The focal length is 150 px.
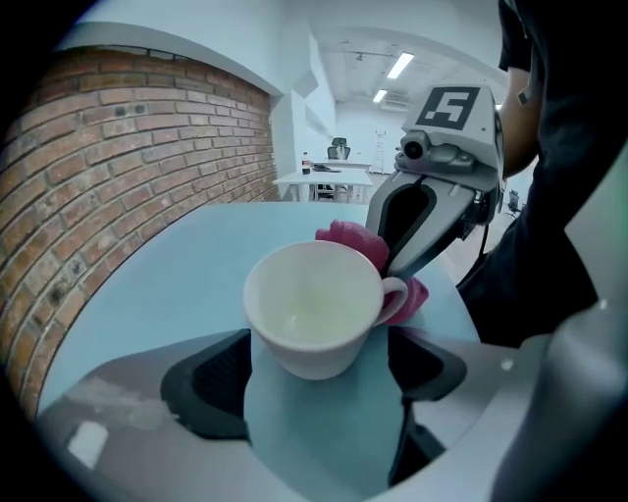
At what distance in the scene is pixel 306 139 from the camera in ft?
3.867

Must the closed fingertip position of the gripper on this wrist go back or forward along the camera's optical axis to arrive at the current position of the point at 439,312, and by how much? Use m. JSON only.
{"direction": "forward", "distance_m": 0.045}

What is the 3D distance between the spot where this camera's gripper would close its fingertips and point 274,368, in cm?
7.3

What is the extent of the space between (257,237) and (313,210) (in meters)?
0.185

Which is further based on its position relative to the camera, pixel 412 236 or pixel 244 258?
pixel 244 258

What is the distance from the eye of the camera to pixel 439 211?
3.65 inches

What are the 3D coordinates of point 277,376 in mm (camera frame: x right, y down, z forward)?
(-38, 111, 113)

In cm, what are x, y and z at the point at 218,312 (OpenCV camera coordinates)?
(-12.9, 7.2, 16.3)

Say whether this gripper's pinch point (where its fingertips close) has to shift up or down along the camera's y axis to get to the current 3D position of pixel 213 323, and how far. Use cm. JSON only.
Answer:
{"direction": "down", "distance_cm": 2.9}

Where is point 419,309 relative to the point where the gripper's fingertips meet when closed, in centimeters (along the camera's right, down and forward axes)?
(12.0, 1.4, 5.2)

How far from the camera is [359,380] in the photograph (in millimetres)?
109

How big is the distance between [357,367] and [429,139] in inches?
8.55

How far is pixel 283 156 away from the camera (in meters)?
1.071

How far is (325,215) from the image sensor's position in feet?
1.265

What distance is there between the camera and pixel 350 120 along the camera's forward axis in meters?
3.100

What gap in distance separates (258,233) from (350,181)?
2.273 feet

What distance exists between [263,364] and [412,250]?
166mm

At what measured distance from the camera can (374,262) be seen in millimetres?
105

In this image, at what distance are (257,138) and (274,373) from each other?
47.75 inches

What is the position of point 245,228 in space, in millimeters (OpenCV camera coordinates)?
(-178, -68, 338)

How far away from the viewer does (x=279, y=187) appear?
1261 mm

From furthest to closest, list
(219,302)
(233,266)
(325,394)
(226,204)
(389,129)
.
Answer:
(389,129) > (226,204) > (233,266) > (219,302) > (325,394)

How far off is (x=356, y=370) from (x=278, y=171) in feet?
4.545

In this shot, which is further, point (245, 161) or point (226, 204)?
point (245, 161)

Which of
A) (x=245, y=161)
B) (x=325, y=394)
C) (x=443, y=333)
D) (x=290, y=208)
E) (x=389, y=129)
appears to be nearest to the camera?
(x=325, y=394)

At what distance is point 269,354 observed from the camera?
128 millimetres
